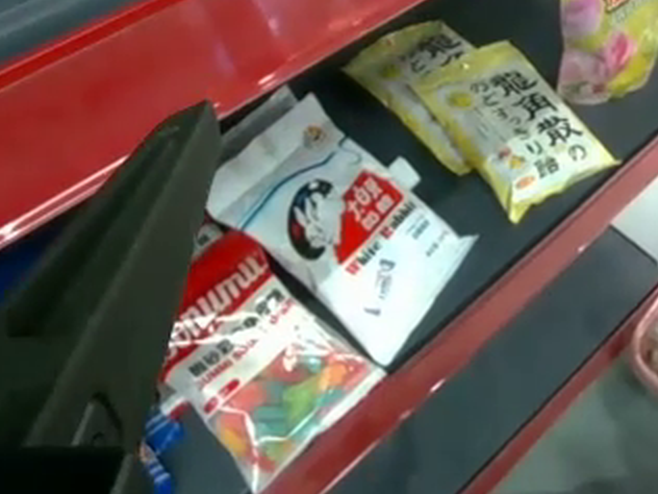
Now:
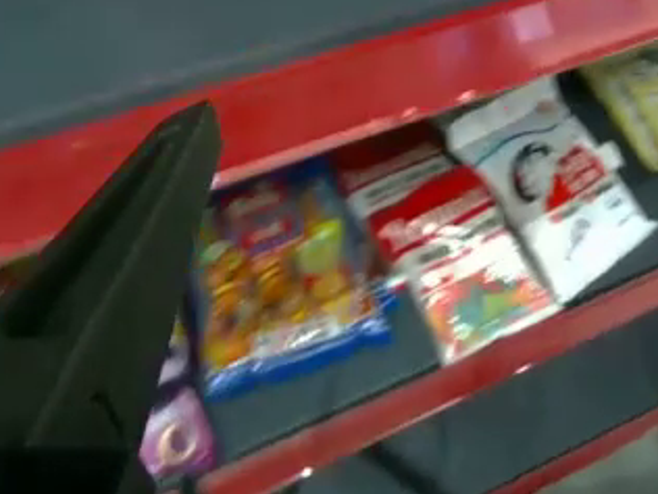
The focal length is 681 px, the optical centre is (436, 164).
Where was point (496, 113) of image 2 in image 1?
[256, 157]
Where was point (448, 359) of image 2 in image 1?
[258, 485]
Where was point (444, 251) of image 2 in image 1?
[224, 349]
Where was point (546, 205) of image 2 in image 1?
[339, 254]
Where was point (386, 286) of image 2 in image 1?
[159, 417]
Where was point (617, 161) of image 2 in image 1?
[412, 178]
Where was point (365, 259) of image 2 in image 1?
hidden
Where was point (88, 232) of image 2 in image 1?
on the gripper
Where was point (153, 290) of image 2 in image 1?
on the gripper
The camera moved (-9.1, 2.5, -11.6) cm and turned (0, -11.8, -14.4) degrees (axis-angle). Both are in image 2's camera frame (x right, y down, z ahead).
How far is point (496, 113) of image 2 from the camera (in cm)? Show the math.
In image 1: (256, 157)
Lens distortion: small
With the camera's turn undone = (256, 157) rotated by (0, 11.8, 14.4) degrees = (406, 131)
Disparity in x = 406 - 496 = -90 px
Pixels from centre = 406 - 436 = -30 px
Depth = (focal length * move right - pixels from centre * move ahead) / disparity = (681 * (-9.1) - (-30) * (-11.6)) / (-90) = (-6197.1 - 348) / (-90) = -6545.1 / (-90) = 72.7 cm
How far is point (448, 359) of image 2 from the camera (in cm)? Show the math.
In image 1: (258, 485)
Lens distortion: small
With the camera's turn undone = (258, 485) rotated by (0, 11.8, 14.4) degrees = (330, 436)
Disparity in x = 330 - 448 = -118 px
Pixels from centre = 330 - 436 = -106 px
Depth = (focal length * move right - pixels from centre * move ahead) / disparity = (681 * (-9.1) - (-106) * (-11.6)) / (-118) = (-6197.1 - 1229.6) / (-118) = -7426.7 / (-118) = 62.9 cm
